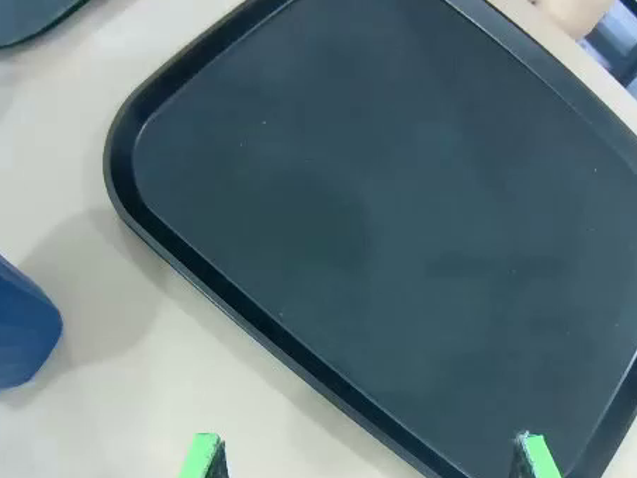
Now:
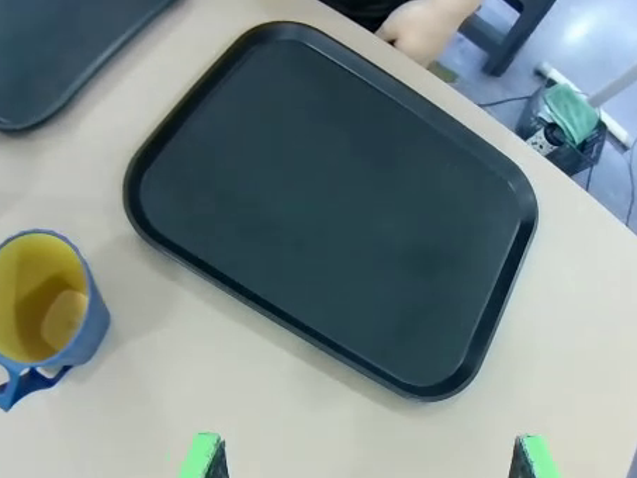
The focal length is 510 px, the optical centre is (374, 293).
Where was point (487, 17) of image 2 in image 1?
[612, 27]
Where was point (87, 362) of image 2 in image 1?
[25, 383]
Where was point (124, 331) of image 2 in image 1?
[80, 348]
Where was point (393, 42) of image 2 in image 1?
[533, 3]
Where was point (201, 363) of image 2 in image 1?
[182, 418]
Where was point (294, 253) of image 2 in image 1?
[351, 270]
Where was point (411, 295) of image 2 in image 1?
[519, 359]
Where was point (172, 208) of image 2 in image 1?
[175, 176]
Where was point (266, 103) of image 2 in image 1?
[342, 43]
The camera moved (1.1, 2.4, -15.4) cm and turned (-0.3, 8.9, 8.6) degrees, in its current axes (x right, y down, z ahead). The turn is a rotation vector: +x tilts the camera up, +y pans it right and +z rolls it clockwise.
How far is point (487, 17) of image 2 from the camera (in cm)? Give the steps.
Same point in image 1: (612, 27)
Lens distortion: too large to triangulate
Depth by eye ≈ 171.7 cm
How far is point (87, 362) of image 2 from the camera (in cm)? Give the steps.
Same point in image 1: (25, 383)
Lens distortion: too large to triangulate
Depth by eye ≈ 34.7 cm
